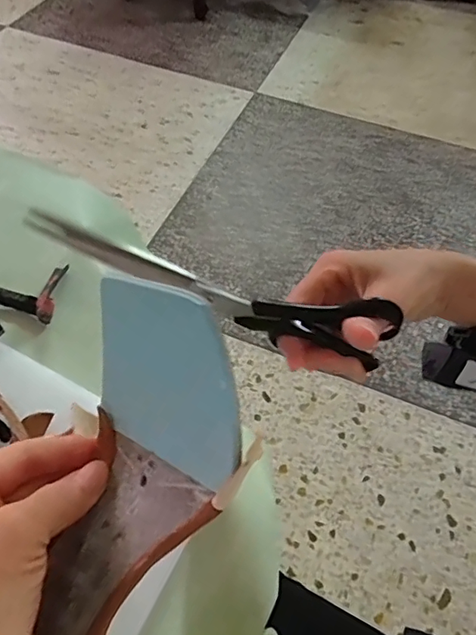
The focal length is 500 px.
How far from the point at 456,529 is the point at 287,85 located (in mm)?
1469

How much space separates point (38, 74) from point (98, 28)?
344mm

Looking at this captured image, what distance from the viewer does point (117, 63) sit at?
5.909 feet

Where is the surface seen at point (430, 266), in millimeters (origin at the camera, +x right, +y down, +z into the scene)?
(121, -33, 317)

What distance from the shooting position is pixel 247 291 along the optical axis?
49.87 inches

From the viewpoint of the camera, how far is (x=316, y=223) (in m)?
1.41

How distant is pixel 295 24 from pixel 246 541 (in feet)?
6.84

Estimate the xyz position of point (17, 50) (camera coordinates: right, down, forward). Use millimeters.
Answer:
(-807, -981, 1803)

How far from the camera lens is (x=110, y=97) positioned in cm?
168.5

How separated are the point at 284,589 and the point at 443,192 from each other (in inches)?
52.93

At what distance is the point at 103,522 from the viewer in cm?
22.7

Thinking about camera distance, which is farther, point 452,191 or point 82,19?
point 82,19

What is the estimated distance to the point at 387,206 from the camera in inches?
57.75

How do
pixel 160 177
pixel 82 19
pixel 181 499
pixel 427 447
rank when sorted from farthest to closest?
pixel 82 19
pixel 160 177
pixel 427 447
pixel 181 499

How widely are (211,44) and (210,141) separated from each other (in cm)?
55.8

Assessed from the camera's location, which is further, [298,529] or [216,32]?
[216,32]

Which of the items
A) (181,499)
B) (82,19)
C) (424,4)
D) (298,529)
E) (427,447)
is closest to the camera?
(181,499)

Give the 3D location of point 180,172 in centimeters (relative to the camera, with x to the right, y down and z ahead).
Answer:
(-17.4, -44.0, 150.9)

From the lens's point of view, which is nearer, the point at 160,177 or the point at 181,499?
the point at 181,499

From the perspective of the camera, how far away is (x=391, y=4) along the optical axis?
6.698 ft

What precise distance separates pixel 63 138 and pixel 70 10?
75.3 cm

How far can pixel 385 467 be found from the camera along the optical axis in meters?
1.05

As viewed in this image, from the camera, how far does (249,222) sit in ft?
4.63
